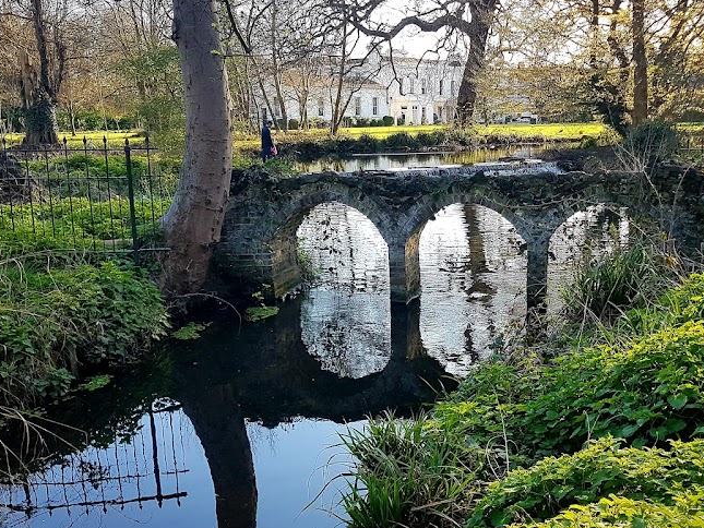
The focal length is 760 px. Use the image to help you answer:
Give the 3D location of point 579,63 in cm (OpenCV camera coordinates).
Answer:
(554, -488, 1824)

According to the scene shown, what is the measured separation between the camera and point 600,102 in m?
18.6

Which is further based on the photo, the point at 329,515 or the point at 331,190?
the point at 331,190

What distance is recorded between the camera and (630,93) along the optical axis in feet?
60.0

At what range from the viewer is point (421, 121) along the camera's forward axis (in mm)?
54861

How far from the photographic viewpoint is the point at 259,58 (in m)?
21.8

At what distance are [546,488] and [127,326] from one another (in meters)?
7.98

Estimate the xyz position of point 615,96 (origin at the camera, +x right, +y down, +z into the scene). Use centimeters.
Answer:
(654, -417, 1848)

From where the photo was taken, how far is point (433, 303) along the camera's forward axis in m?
13.5

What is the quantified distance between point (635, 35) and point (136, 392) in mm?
13796

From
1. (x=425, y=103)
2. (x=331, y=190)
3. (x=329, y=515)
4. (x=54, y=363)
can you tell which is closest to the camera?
(x=329, y=515)

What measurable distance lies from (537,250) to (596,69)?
7439 millimetres

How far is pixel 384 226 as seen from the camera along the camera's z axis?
1340 centimetres

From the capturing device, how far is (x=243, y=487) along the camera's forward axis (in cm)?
747

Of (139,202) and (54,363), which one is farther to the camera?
(139,202)

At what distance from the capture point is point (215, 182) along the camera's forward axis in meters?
13.4

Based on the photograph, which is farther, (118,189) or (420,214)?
(118,189)

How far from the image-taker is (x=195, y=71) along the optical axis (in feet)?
41.2

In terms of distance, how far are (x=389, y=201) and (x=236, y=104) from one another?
13.9 m

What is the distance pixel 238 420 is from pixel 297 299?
5.51 m

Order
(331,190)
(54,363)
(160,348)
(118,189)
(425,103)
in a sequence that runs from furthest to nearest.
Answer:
(425,103) > (118,189) > (331,190) > (160,348) > (54,363)

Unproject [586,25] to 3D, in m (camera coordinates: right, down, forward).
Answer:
(5.75, -5.84, 18.36)

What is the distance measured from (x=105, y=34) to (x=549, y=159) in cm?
1738
